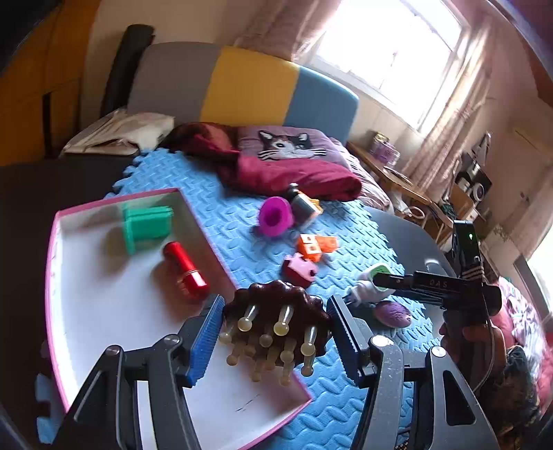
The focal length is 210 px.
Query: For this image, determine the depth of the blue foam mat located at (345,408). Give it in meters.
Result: approximately 0.164 m
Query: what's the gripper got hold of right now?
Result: a dark brown knobbly object with prongs
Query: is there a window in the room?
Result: yes, there is
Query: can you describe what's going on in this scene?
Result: a black gripper is working over a bed in a bright bedroom, with a white pink-edged box and a blue textured cover below it. a few small colourful objects are scattered on the cover and a couple more sit in the box. there's a pillow with a cartoon animal on it further back, and another gripper device off to the right.
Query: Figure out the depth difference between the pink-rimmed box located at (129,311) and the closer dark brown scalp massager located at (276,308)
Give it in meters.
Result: approximately 0.057 m
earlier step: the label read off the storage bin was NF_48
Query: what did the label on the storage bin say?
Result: the label on the storage bin said NF_48.
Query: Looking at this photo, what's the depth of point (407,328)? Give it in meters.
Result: approximately 0.277 m
